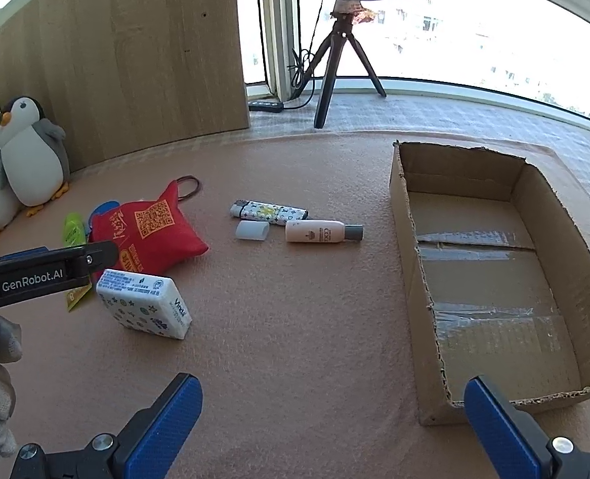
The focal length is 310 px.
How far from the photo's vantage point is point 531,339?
19.9 centimetres

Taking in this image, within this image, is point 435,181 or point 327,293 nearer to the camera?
point 327,293

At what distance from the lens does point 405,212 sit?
9.51 inches

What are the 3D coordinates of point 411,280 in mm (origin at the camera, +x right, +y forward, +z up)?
(87, 222, -30)

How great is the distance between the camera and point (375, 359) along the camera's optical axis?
21.6 cm

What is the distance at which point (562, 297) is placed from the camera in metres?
0.211

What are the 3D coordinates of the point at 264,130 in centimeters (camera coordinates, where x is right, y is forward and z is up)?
(-5.2, 48.7, 17.8)

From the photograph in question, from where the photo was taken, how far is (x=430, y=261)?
26.8 cm

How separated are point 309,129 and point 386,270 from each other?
290 millimetres

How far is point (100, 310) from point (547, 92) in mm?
983

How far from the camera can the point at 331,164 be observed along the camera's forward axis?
0.393 metres

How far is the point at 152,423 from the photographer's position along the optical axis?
0.070 metres

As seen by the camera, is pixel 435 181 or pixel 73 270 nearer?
pixel 73 270

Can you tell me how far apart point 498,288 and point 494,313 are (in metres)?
0.030

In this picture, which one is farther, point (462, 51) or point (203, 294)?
point (462, 51)

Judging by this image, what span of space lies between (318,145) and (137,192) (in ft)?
0.869

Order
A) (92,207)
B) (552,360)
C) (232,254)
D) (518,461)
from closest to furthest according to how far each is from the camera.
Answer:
(518,461) → (552,360) → (232,254) → (92,207)

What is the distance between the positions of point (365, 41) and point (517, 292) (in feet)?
1.814

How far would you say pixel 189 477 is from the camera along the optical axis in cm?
16.5

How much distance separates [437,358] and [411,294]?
0.078 meters

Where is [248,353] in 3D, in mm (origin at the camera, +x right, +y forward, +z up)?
(-38, 231, -87)

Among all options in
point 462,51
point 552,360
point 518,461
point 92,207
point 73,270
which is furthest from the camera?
point 462,51

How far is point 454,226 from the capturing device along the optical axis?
296 mm
